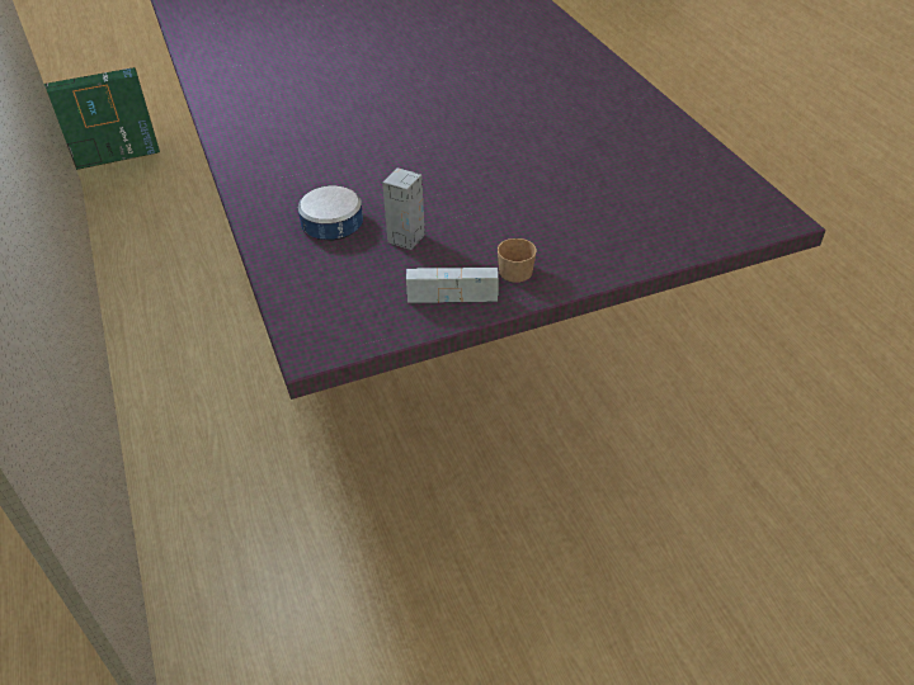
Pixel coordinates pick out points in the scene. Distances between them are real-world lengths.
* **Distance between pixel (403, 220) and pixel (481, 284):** 0.15 metres
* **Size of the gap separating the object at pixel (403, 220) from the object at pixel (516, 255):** 0.12 metres
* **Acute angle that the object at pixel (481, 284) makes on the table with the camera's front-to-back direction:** 89°
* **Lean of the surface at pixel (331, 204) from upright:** 90°
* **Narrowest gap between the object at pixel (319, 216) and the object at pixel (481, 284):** 0.14 metres
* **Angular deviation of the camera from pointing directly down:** 46°
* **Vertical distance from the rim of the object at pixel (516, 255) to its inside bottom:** 0.03 metres
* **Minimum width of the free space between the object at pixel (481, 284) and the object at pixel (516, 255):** 0.02 metres
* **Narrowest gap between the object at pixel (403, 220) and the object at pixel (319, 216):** 0.05 metres
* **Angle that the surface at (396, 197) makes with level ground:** 90°
